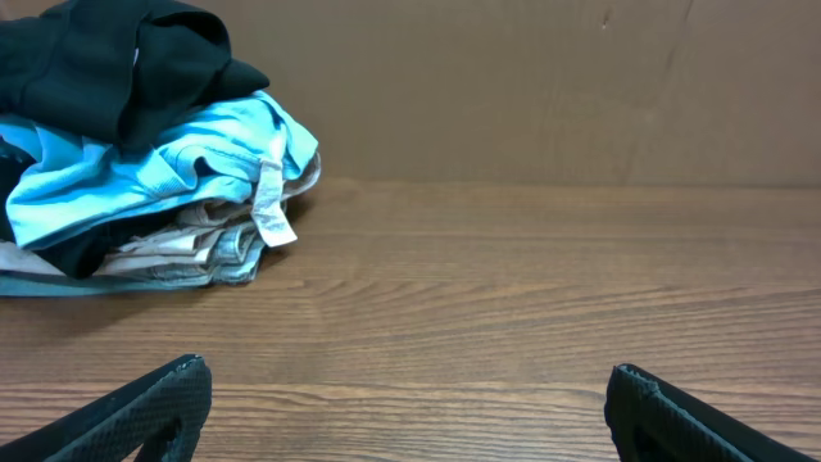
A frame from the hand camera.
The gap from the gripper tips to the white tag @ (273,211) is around 31.3 cm.
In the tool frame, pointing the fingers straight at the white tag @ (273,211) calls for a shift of 12.5 cm left and 7.7 cm down.
